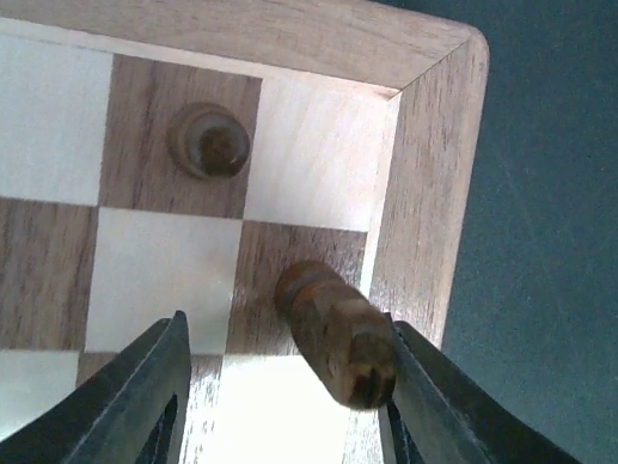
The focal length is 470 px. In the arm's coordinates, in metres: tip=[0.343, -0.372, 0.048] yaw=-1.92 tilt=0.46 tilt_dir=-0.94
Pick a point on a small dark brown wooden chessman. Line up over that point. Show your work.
Small dark brown wooden chessman: pixel (336, 333)
Going straight down, the gripper lands at: (284, 344)
Gap right in the picture ≈ 0.003 m
Gap up in the picture ≈ 0.011 m
Picture right, in the arm's axes = (cos(yaw), sin(yaw)) = (cos(-1.92), sin(-1.92)) = (-0.342, -0.940)
Picture up, in the arm's axes = (-sin(yaw), cos(yaw)) = (0.940, -0.342)
Move = gap right · picture right + gap up · picture up = 0.003 · (-0.342, -0.940) + 0.011 · (0.940, -0.342) = (0.009, -0.007) m
Target = tip + move = (0.343, -0.372) + (0.009, -0.007) = (0.352, -0.379) m
Distance to move = √(0.009² + (-0.007)²) = 0.011 m
Already lined up (within 0.02 m)? 0.011 < 0.02, so yes
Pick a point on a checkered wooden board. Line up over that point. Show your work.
Checkered wooden board: pixel (429, 191)
Going straight down, the gripper lands at: (284, 344)
Gap right in the picture ≈ 0.038 m
Gap up in the picture ≈ 0.030 m
Picture right, in the arm's axes = (cos(yaw), sin(yaw)) = (cos(-1.92), sin(-1.92)) = (-0.342, -0.940)
Picture up, in the arm's axes = (-sin(yaw), cos(yaw)) = (0.940, -0.342)
Move = gap right · picture right + gap up · picture up = 0.038 · (-0.342, -0.940) + 0.030 · (0.940, -0.342) = (0.015, -0.046) m
Target = tip + move = (0.343, -0.372) + (0.015, -0.046) = (0.358, -0.418) m
Distance to move = √(0.015² + (-0.046)²) = 0.048 m
Already lined up (within 0.02 m)? 0.048 ≥ 0.02, so no
